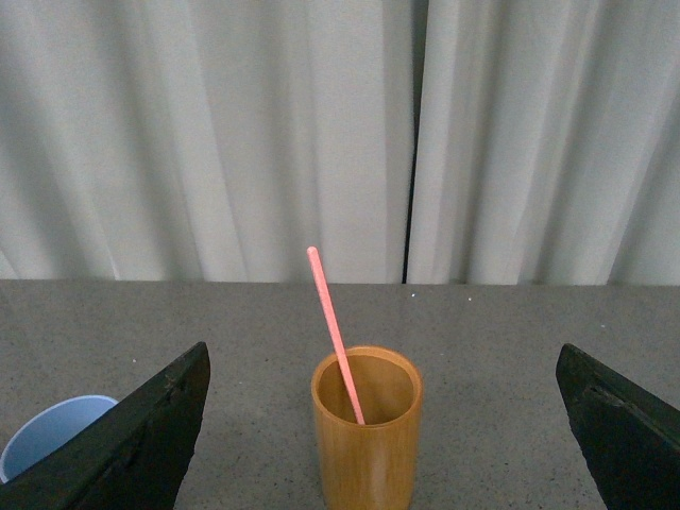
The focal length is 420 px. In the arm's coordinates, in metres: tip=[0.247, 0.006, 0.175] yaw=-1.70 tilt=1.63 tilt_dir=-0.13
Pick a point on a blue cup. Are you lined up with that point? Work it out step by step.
Blue cup: at (48, 430)
Going straight down, the gripper lands: below the picture
Gap right in the picture ≈ -0.238 m
Gap up in the picture ≈ 0.146 m
Picture right, in the arm's axes = (cos(yaw), sin(yaw)) = (cos(-1.70), sin(-1.70)) = (-0.129, -0.992)
Picture up, in the arm's axes = (-sin(yaw), cos(yaw)) = (0.992, -0.129)
Move = gap right * picture right + gap up * picture up = -0.238 * (-0.129, -0.992) + 0.146 * (0.992, -0.129) = (0.176, 0.217) m
Target = tip + move = (0.247, 0.006) + (0.176, 0.217) = (0.423, 0.223) m
Length of the move = sqrt(0.176^2 + 0.217^2) = 0.279 m
Lined up (within 0.02 m)? 0.279 >= 0.02, so no
